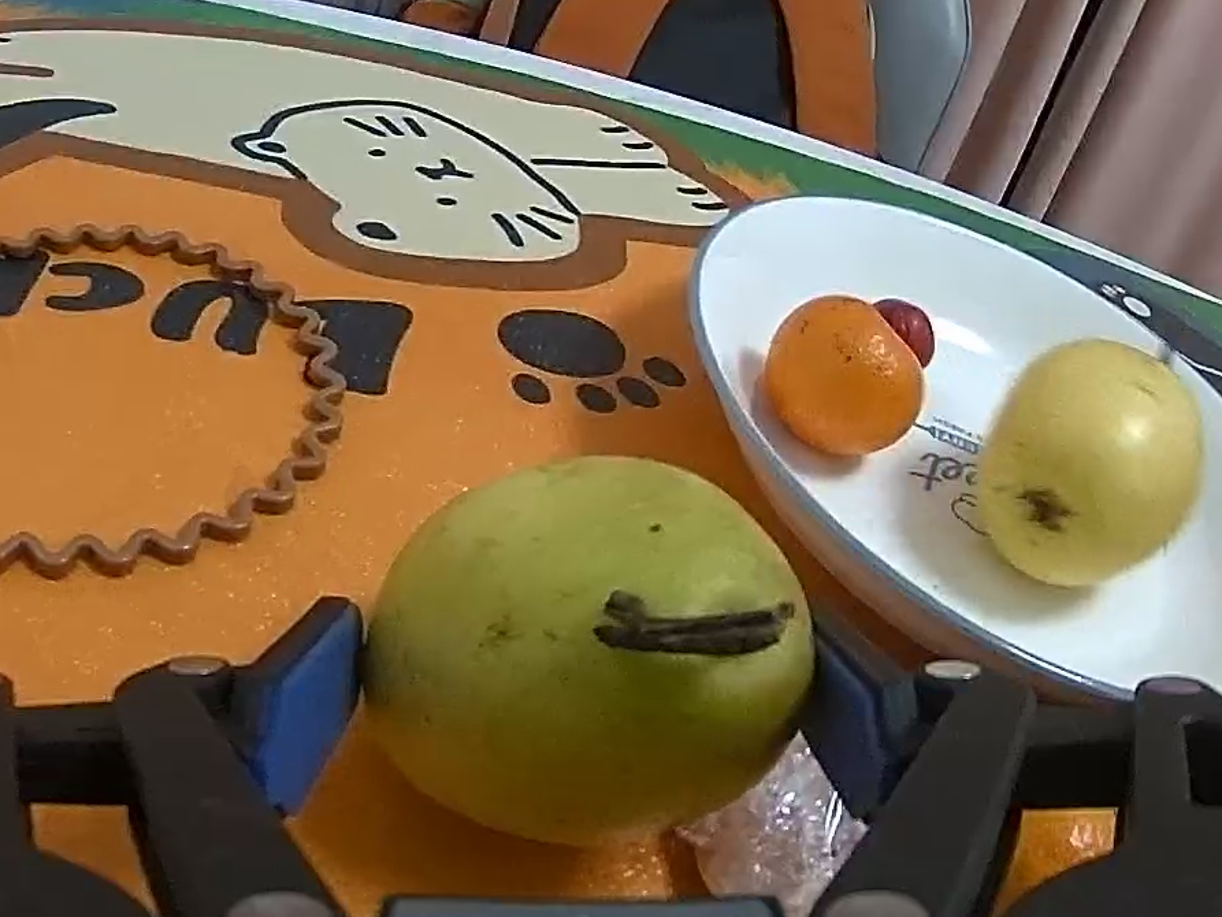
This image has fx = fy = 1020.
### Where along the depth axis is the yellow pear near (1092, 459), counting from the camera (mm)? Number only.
215

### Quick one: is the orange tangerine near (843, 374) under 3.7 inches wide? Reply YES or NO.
YES

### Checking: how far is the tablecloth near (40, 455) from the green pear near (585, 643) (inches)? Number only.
5.7

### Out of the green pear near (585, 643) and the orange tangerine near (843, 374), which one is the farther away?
orange tangerine

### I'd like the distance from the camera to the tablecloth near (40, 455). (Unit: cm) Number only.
20.1

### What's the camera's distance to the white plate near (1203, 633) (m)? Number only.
0.234

